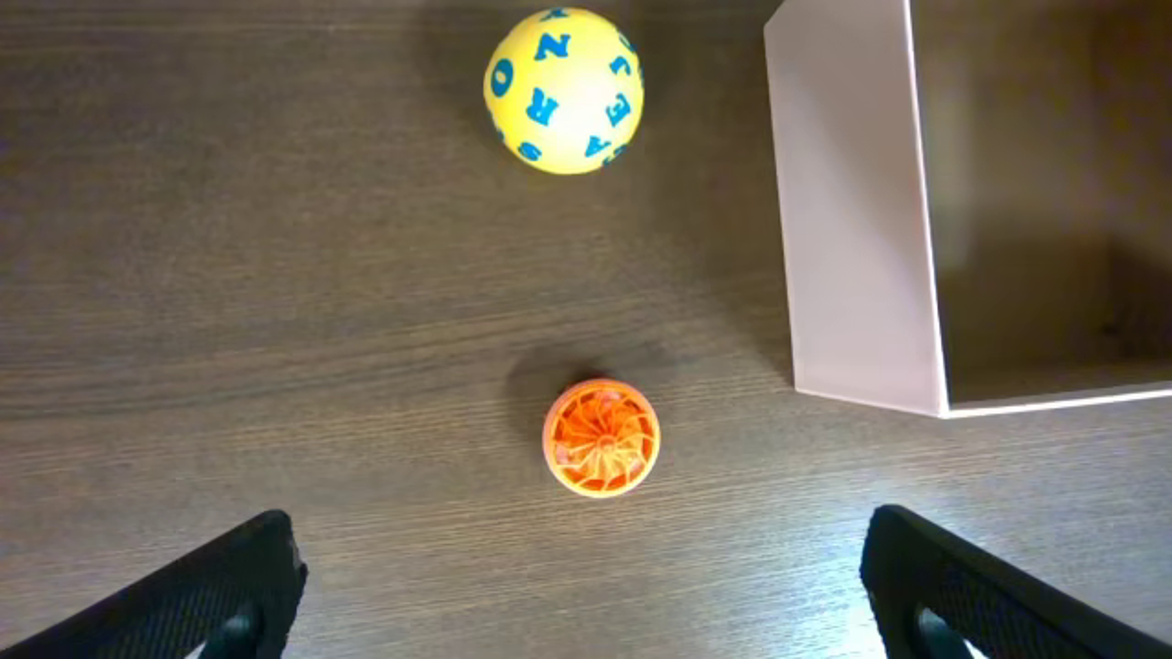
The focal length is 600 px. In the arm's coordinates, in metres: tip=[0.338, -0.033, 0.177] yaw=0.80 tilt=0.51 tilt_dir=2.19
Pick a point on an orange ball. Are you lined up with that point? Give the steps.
Orange ball: pixel (603, 438)
Spot straight below the gripper: (546, 425)
Offset right in the picture: about 0.025 m
Offset up in the picture: about -0.005 m
Picture right, in the arm's axes = (cos(yaw), sin(yaw)) = (cos(0.80), sin(0.80)) = (0.697, 0.717)
Picture up, in the arm's axes = (-sin(yaw), cos(yaw)) = (-0.717, 0.697)
Move = offset right * picture right + offset up * picture up = 0.025 * (0.697, 0.717) + (-0.005) * (-0.717, 0.697) = (0.021, 0.014) m
Target = tip + move = (0.338, -0.033) + (0.021, 0.014) = (0.359, -0.019) m
Distance to move = sqrt(0.021^2 + 0.014^2) = 0.025 m
Lined up (within 0.02 m)? 0.025 >= 0.02, so no
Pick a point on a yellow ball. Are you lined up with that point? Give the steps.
Yellow ball: pixel (563, 90)
Spot straight below the gripper: (546, 425)
Offset right in the picture: about 0.003 m
Offset up in the picture: about 0.131 m
Picture right, in the arm's axes = (cos(yaw), sin(yaw)) = (cos(0.80), sin(0.80)) = (0.697, 0.717)
Picture up, in the arm's axes = (-sin(yaw), cos(yaw)) = (-0.717, 0.697)
Move = offset right * picture right + offset up * picture up = 0.003 * (0.697, 0.717) + 0.131 * (-0.717, 0.697) = (-0.092, 0.093) m
Target = tip + move = (0.338, -0.033) + (-0.092, 0.093) = (0.246, 0.060) m
Distance to move = sqrt((-0.092)^2 + 0.093^2) = 0.131 m
Lined up (within 0.02 m)? 0.131 >= 0.02, so no
